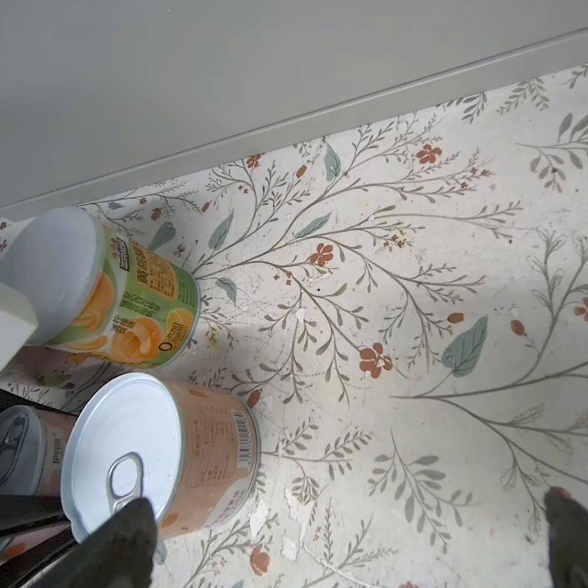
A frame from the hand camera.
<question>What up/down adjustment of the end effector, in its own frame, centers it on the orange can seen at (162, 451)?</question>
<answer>Down 0.055 m</answer>
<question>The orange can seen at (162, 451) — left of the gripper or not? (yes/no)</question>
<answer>Yes</answer>
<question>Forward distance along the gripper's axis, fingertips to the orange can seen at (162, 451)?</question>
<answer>0.072 m</answer>
